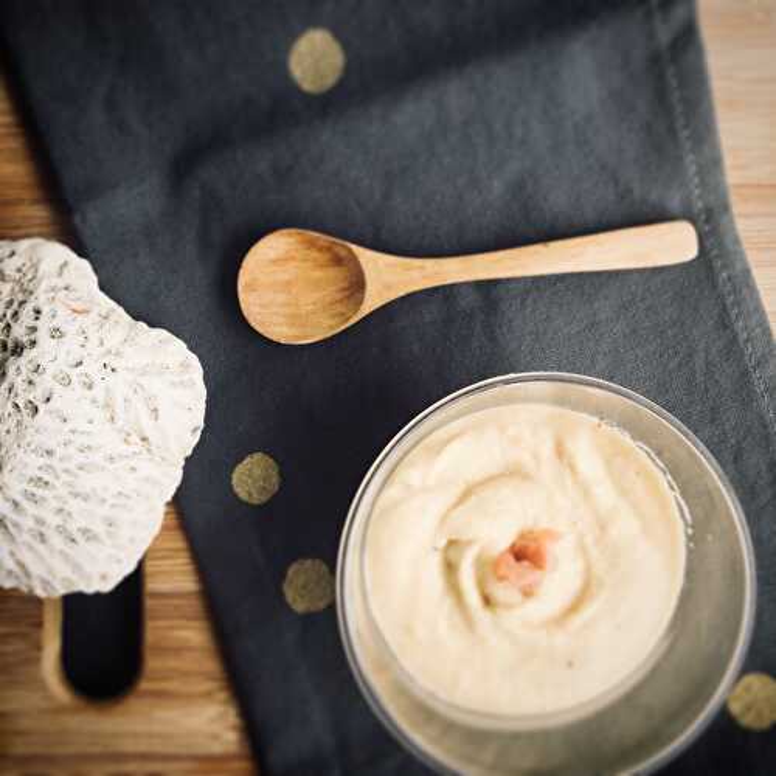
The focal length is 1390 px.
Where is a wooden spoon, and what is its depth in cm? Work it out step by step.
Location: (371, 280)
Endpoints: (238, 295), (697, 239)
Span in pixels = sqrt((697 - 238)^2 + (295 - 239)^2) = 462 px
Actual span: about 13.3 cm
Distance = focal length * actual span / span in pixels = 1390 * 13.3 / 462 = 40.0 cm
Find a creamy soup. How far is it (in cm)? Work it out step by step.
Location: (523, 559)
Endpoints: (381, 627), (672, 491)
Span in pixels = sqrt((672 - 381)^2 + (627 - 491)^2) = 321 px
Actual span: about 8.3 cm
Distance = focal length * actual span / span in pixels = 1390 * 8.3 / 321 = 35.9 cm
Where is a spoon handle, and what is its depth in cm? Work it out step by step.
Location: (554, 258)
Endpoints: (384, 277), (697, 239)
Span in pixels = sqrt((697 - 384)^2 + (277 - 239)^2) = 315 px
Actual span: about 9.0 cm
Distance = focal length * actual span / span in pixels = 1390 * 9.0 / 315 = 39.7 cm
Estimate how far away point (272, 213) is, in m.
0.409
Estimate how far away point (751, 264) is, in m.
0.404
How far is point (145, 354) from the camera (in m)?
0.389
